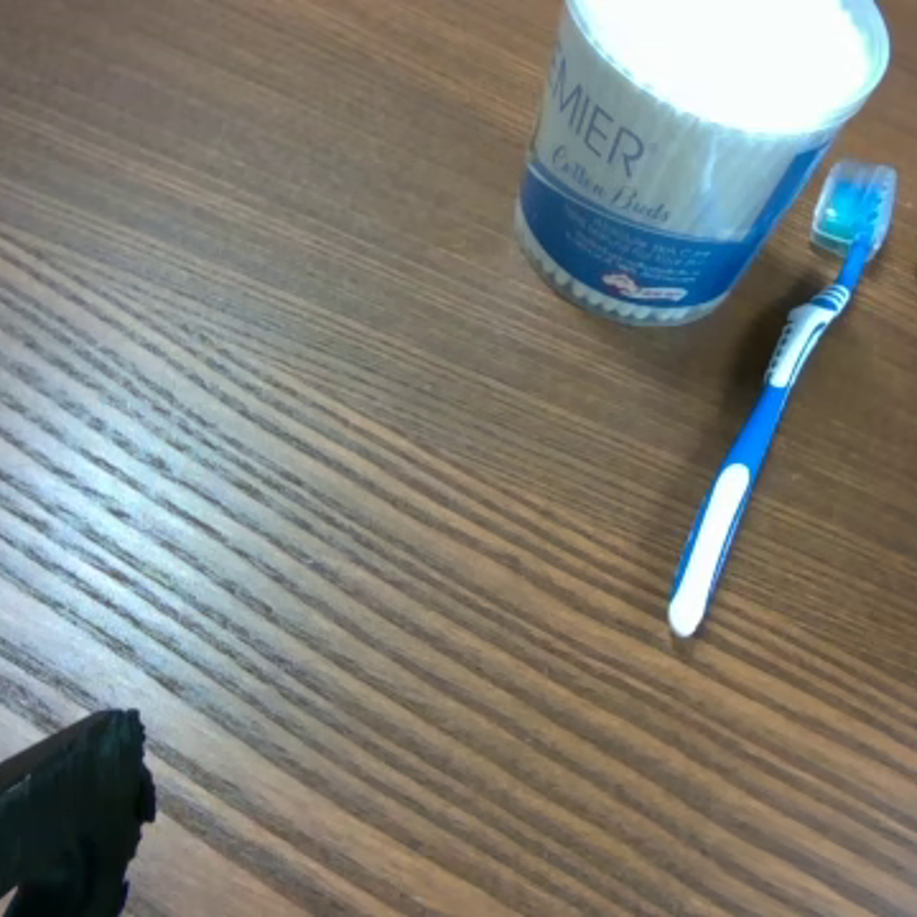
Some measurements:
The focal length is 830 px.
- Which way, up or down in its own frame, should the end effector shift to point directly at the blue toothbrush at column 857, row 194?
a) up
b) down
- a)
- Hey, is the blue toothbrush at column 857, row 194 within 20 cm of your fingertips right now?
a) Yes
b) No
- b)
